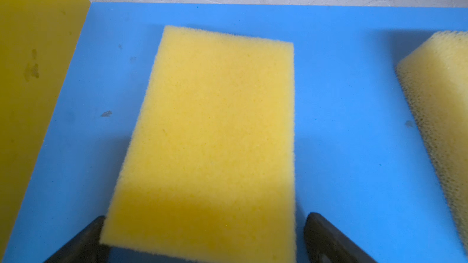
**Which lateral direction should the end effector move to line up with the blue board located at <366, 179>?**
right

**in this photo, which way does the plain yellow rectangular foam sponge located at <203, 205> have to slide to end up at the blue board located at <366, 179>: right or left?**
right

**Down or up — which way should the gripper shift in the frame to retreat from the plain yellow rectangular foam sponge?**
down

